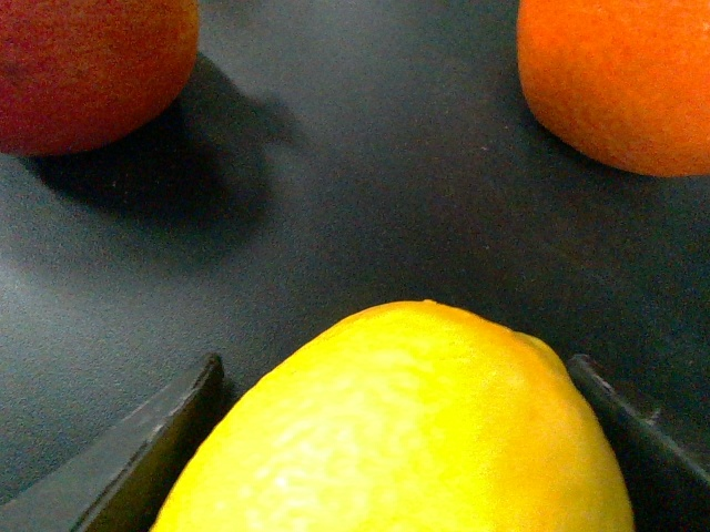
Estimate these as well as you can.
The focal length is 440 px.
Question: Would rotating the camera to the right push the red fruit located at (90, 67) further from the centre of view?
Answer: Yes

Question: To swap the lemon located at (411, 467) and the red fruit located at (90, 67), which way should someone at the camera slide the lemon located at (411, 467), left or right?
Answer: Left

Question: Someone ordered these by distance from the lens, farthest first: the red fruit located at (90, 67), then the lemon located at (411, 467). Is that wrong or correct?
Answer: Correct

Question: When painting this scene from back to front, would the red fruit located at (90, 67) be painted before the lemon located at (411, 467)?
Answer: Yes

